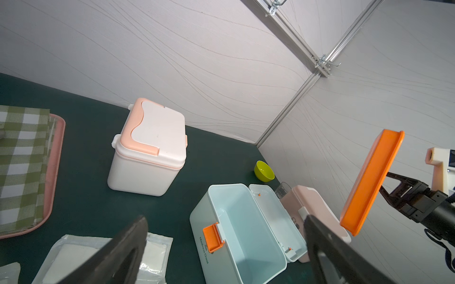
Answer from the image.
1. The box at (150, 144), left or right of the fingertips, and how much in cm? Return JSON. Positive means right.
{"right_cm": -16.6}
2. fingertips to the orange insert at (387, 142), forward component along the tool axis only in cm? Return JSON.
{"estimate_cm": 21.6}
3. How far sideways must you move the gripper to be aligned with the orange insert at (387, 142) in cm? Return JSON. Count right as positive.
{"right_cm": 32.4}
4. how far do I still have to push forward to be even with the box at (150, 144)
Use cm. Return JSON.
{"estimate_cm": 24.9}
